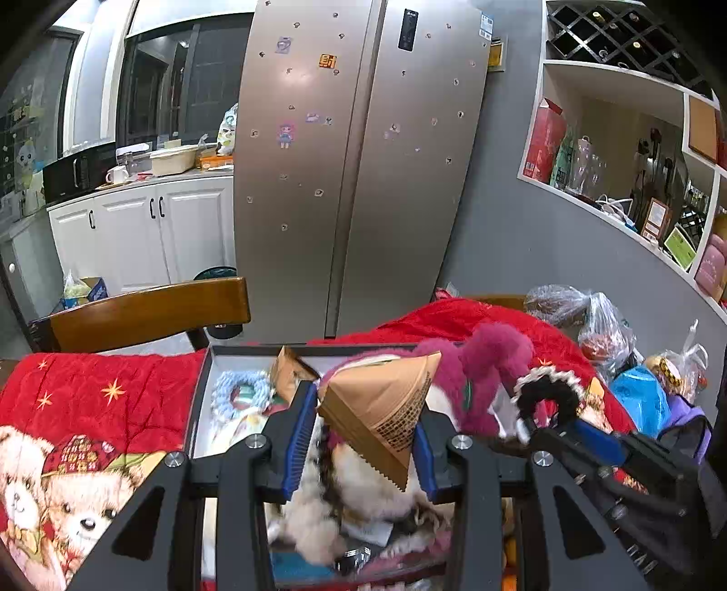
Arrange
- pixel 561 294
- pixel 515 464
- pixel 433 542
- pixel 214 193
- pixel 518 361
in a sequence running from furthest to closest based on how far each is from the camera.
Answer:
pixel 214 193, pixel 561 294, pixel 518 361, pixel 433 542, pixel 515 464

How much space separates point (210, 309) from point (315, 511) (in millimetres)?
357

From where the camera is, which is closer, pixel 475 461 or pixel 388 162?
pixel 475 461

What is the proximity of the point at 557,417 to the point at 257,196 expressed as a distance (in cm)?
99.9

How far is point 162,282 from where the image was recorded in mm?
1335

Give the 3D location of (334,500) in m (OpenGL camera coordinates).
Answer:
(-0.014, -0.108, -0.136)

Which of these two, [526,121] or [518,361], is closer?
[518,361]

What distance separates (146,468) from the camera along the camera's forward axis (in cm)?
16.3

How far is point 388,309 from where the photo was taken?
1316 millimetres

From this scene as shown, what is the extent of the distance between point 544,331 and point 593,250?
44.4 cm

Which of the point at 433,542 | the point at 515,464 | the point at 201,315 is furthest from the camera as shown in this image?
the point at 201,315

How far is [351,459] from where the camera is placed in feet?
0.493

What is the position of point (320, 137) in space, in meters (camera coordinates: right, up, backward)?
(-0.125, 0.591, -0.796)

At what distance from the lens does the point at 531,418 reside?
0.137 meters

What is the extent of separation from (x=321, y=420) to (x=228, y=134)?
1.491 m

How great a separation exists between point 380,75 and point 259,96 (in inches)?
16.17

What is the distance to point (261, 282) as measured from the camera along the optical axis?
108.7cm

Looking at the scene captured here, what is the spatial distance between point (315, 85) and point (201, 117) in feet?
3.463

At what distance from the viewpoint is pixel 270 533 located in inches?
4.86

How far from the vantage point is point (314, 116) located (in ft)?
2.442

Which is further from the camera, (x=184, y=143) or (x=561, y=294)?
(x=184, y=143)

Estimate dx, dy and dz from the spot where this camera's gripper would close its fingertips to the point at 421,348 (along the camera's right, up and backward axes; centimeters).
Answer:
(5.2, 0.7, -9.0)

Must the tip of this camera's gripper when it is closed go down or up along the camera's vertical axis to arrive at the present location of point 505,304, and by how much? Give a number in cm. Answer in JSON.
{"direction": "up", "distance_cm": 5.5}

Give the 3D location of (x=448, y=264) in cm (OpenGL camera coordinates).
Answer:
(43.1, 23.3, -126.2)

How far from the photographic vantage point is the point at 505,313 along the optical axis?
423 millimetres

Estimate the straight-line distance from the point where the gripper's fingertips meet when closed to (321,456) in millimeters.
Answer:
63

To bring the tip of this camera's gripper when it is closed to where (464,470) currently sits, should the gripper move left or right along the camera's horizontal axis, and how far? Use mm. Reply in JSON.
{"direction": "right", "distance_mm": 31}
